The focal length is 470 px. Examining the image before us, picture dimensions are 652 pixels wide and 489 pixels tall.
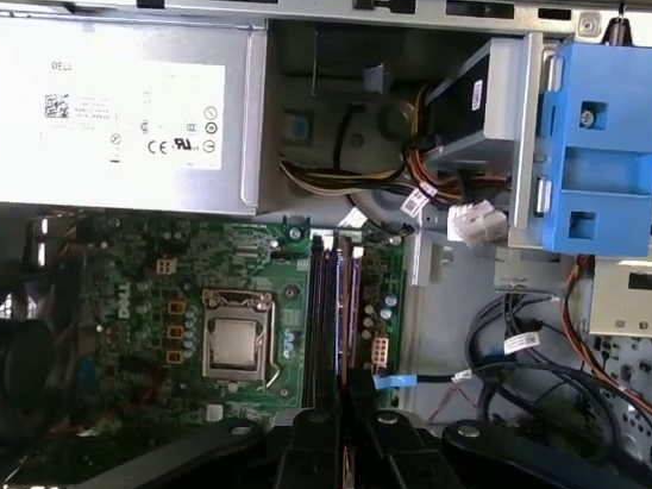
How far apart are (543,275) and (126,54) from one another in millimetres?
269

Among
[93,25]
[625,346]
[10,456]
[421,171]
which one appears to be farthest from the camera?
[625,346]

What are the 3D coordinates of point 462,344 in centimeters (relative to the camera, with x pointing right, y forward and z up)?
(10.6, 37.1, -7.8)

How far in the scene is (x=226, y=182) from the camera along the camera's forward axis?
195 mm

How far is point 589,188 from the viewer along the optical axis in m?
0.195

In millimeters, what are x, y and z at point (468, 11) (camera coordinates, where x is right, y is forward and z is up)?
(56, 186, 92)

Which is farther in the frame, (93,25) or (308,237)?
(308,237)

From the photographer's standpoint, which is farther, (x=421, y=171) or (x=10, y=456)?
(x=421, y=171)

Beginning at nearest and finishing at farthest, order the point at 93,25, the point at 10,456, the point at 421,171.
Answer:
the point at 93,25 → the point at 10,456 → the point at 421,171

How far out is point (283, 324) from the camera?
1.138 feet

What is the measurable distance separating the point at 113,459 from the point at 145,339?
0.272 ft

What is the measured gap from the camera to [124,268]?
339 millimetres

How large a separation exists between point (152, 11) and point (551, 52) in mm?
160

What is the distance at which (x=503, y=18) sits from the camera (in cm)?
18.6

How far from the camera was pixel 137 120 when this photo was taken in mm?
191

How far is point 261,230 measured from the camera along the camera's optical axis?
0.341 meters

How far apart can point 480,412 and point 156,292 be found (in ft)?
0.808

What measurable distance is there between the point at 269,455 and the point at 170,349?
10.19 inches

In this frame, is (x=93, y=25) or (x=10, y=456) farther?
(x=10, y=456)

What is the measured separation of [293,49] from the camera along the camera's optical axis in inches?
9.02

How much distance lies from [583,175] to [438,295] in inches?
7.31

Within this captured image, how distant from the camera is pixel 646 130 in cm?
18.8

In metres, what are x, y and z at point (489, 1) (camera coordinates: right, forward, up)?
(0.064, 0.184, 0.094)
